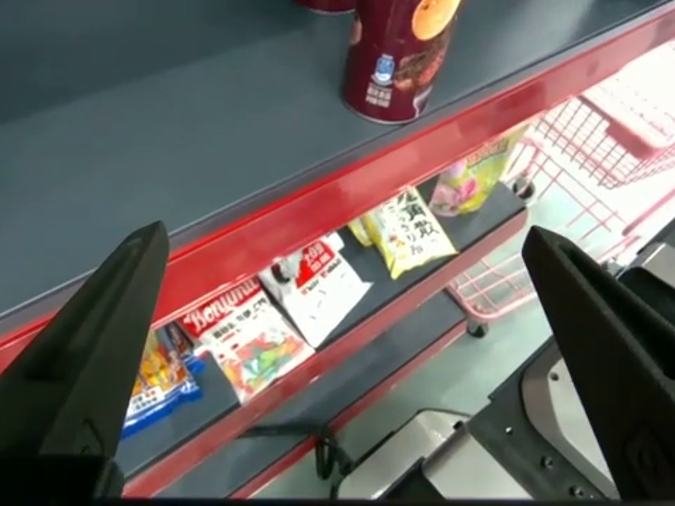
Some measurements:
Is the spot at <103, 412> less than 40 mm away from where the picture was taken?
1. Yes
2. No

2

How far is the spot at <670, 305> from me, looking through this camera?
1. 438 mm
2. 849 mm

1

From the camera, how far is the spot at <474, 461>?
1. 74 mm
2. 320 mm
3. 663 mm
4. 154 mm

2

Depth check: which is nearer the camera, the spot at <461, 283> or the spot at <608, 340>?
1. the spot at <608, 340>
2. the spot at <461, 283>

1

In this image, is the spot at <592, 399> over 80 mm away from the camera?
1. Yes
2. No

1

